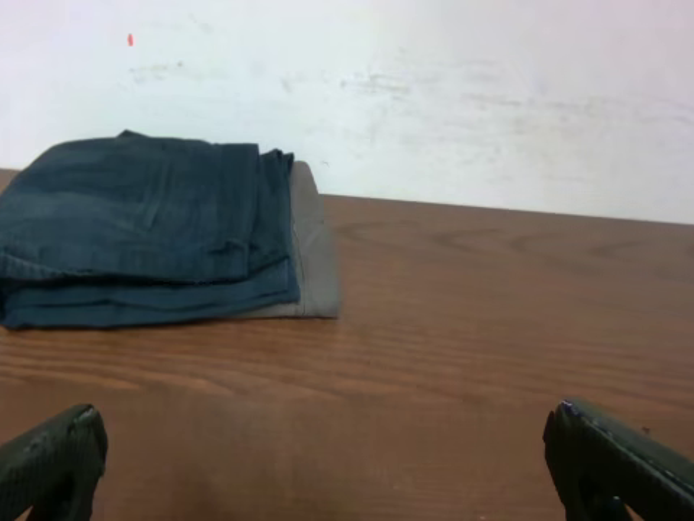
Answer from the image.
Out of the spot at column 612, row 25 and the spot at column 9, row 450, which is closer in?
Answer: the spot at column 9, row 450
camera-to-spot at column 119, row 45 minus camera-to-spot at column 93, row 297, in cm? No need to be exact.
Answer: 16cm
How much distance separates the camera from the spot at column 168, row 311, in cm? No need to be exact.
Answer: 36cm
